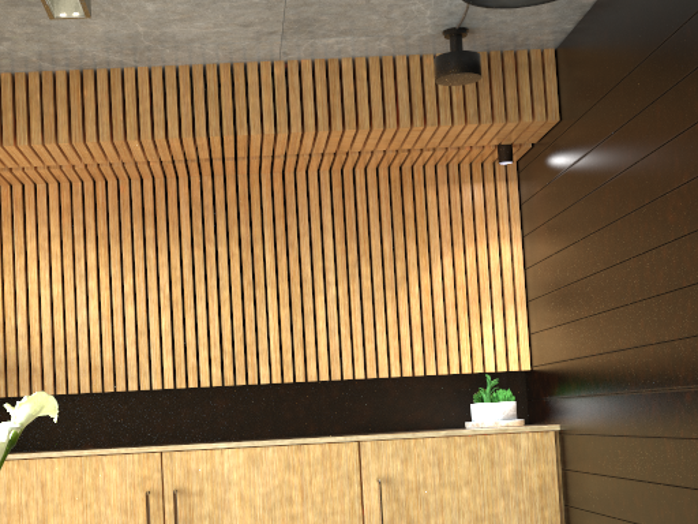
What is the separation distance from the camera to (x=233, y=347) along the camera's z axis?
8.25 m

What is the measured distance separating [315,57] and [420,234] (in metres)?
1.64

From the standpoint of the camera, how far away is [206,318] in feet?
26.6

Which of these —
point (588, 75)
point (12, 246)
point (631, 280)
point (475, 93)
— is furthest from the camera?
point (12, 246)

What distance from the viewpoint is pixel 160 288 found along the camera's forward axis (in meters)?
8.06

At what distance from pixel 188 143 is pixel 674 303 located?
308cm

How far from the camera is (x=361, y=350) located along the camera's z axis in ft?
26.7

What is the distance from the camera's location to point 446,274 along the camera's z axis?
824 cm

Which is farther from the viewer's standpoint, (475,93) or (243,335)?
(243,335)

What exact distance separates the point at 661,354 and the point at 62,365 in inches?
159

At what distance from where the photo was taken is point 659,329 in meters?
5.73

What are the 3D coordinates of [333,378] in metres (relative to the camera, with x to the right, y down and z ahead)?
(-0.11, 0.78, 8.08)

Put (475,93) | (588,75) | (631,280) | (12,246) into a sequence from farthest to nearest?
(12,246) → (475,93) → (588,75) → (631,280)

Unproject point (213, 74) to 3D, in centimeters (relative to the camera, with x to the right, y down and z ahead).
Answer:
(-80, -110, 712)

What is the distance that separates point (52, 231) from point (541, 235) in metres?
3.22

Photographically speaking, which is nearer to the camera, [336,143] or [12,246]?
[336,143]

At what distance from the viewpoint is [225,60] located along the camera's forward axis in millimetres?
7091

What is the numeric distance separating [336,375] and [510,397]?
1.16 m

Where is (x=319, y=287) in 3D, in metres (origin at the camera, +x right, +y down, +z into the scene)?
(-0.20, 0.17, 8.15)

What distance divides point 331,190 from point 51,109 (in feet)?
7.22

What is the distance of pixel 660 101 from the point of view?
5.61 metres

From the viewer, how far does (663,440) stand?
5729 mm

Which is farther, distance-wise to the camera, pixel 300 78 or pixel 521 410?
pixel 521 410
